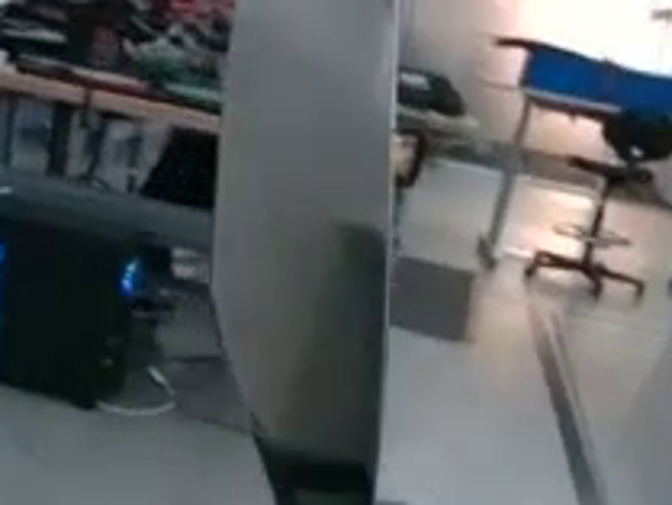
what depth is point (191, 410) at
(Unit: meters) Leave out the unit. 3.15
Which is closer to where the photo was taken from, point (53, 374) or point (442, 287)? point (53, 374)
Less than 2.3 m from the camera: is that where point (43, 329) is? No
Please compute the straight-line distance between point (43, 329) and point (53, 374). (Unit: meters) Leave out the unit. 0.14
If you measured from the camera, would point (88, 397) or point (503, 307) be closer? point (88, 397)
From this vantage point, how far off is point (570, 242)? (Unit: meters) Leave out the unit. 5.51
